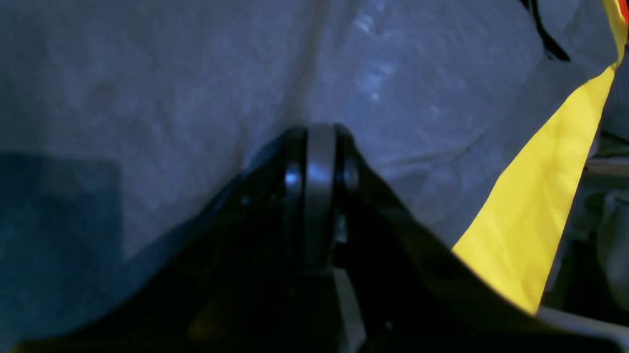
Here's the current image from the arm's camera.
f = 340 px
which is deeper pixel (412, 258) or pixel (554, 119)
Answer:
Pixel (554, 119), it's more distant.
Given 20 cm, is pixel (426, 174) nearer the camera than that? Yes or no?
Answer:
Yes
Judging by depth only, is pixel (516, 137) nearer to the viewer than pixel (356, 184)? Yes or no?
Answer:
No
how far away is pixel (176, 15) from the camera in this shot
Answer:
I'd say 10.1 cm.
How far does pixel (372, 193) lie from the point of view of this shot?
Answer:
It's 8.8 cm away.
